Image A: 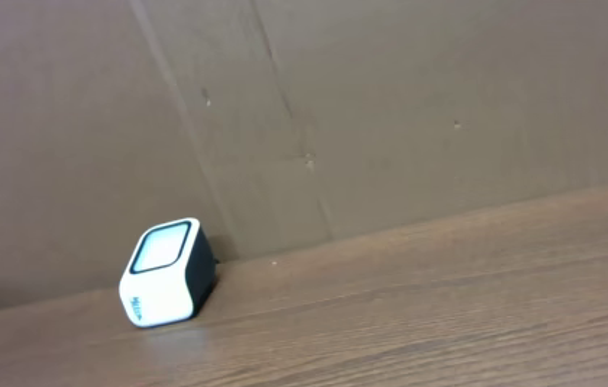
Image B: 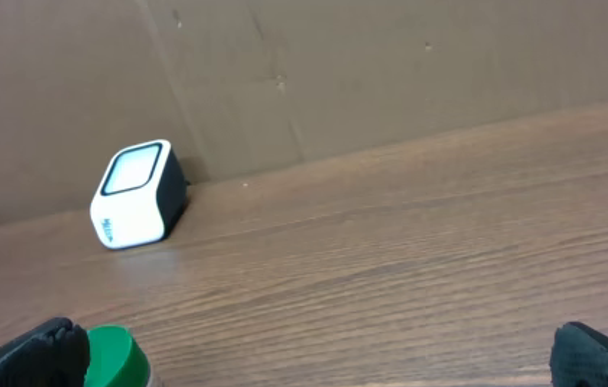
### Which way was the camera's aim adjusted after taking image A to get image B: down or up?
down

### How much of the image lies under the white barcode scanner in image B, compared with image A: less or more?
more

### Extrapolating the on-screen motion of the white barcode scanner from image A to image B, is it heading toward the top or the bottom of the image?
the top

